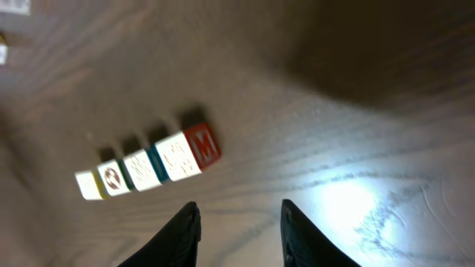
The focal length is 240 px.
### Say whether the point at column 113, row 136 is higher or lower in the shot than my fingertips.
Higher.

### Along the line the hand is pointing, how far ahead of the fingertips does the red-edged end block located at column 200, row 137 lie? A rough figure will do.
Roughly 8 cm.

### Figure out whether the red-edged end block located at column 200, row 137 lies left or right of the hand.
Left.

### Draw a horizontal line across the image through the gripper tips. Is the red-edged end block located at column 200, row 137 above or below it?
Above.

